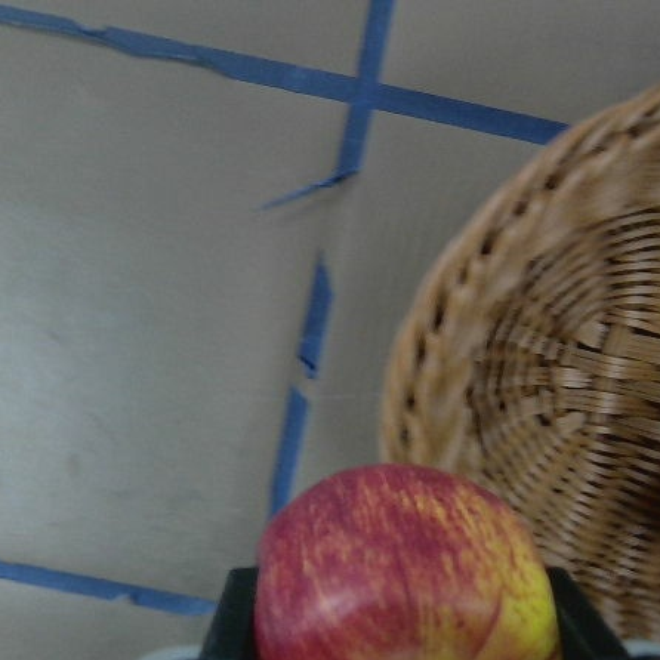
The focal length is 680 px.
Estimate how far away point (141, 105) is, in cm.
27.6
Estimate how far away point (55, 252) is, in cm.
28.8
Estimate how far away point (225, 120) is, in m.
0.277
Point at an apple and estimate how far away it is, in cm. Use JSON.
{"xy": [404, 598], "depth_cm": 12.0}
